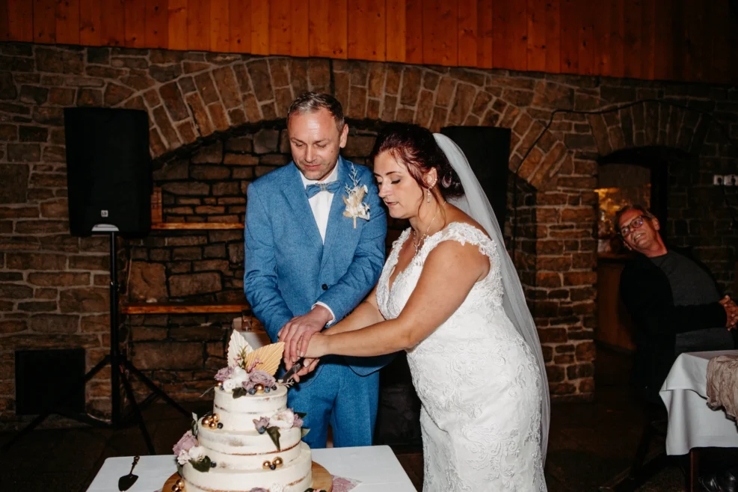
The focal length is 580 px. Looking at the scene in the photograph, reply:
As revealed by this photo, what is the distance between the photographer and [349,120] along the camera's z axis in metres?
4.96

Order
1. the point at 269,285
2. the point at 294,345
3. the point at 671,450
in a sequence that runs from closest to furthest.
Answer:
the point at 294,345
the point at 269,285
the point at 671,450

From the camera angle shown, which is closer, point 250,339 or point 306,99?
point 306,99

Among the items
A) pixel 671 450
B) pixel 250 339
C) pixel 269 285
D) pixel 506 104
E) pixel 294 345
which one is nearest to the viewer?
pixel 294 345

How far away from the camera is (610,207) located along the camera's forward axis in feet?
25.5

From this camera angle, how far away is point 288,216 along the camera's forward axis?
226 cm

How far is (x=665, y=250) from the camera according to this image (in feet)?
12.2

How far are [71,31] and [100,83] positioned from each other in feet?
1.42

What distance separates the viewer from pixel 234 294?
5523 millimetres

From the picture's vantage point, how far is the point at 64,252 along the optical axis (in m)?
4.52

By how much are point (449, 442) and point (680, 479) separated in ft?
8.15

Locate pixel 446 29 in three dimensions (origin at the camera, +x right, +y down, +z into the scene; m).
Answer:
(0.67, -1.86, 4.99)

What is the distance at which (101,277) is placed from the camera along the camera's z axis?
457 cm

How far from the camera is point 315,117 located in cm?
214

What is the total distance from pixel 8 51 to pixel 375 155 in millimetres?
3811

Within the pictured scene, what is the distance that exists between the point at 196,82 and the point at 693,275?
151 inches

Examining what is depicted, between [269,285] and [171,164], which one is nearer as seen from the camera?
[269,285]

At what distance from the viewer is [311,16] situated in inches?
187

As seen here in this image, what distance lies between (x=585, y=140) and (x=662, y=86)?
989 mm

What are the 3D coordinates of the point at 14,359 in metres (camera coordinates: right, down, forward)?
(-2.72, 0.87, 4.46)

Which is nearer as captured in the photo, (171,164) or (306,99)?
(306,99)

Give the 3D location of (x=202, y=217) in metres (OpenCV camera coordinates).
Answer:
(-1.57, -0.26, 5.47)

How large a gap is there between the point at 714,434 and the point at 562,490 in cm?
94
